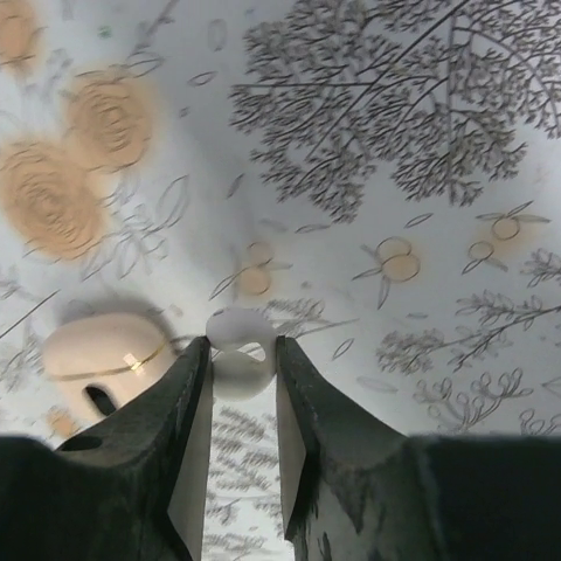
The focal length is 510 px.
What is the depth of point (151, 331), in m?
0.181
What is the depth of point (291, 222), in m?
0.155
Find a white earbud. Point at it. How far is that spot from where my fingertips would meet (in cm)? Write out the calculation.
Where the fingertips would meet: pixel (243, 348), depth ≈ 14.9 cm
White earbud: pixel (236, 327), depth ≈ 15.4 cm
Ahead = object depth - fingertip depth = 15.4 - 14.9 = 0.5 cm
Right of the fingertips ≈ -0.2 cm
Down from the fingertips ≈ -0.6 cm
Total distance = sqrt(ahead^2 + right^2 + down^2) = sqrt(0.5^2 + (-0.2)^2 + (-0.6)^2) = 0.8 cm
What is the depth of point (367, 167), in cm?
14.0
